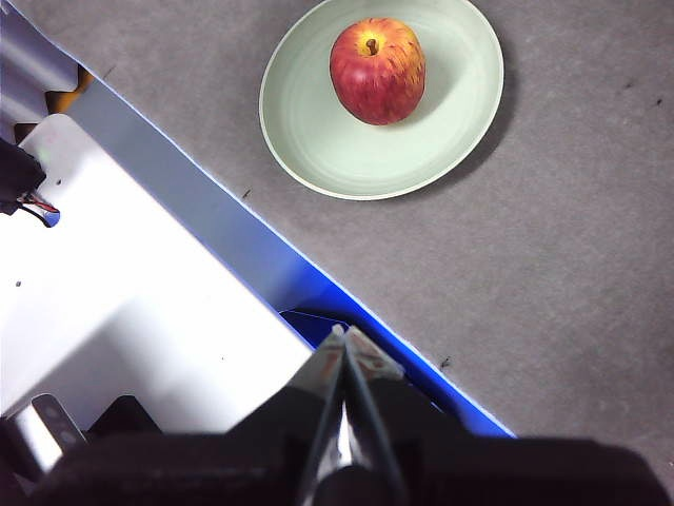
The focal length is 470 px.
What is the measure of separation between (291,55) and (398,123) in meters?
0.124

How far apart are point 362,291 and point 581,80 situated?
0.235 meters

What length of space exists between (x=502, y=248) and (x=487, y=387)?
101 mm

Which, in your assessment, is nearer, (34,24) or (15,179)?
(15,179)

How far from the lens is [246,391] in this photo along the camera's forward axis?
0.369 metres

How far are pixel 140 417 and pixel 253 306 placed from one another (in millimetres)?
124

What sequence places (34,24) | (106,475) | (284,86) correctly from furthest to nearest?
(34,24) → (284,86) → (106,475)

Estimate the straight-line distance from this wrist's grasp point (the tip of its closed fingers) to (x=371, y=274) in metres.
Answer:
0.238

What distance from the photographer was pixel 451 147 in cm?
37.1

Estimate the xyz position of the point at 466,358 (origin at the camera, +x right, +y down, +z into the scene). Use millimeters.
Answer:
(86, 77, 338)

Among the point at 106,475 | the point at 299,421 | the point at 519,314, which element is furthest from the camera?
the point at 519,314

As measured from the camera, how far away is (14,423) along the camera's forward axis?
273 millimetres

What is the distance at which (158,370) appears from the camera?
0.392 metres

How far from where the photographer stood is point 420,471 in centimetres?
6.1

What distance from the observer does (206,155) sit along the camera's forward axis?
17.19 inches

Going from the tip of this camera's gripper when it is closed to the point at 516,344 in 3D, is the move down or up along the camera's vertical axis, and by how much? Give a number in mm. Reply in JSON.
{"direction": "down", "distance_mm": 39}

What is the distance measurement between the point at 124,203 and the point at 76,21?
0.246 meters

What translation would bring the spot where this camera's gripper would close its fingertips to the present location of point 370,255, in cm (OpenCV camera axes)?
(2.0, -2.3, 24.2)

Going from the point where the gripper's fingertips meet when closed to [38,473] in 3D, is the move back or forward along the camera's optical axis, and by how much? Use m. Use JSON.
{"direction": "forward", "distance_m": 0.125}

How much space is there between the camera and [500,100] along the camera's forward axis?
1.251ft

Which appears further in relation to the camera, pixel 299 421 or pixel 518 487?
pixel 299 421

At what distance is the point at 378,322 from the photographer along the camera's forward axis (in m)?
0.361

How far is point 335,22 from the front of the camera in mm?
426

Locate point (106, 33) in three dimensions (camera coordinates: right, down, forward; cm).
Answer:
(-25.5, -23.4, 51.0)

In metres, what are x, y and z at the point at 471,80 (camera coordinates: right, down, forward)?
(0.101, -0.138, 0.384)

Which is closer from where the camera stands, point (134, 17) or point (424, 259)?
point (424, 259)

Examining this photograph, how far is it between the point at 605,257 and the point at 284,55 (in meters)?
0.311
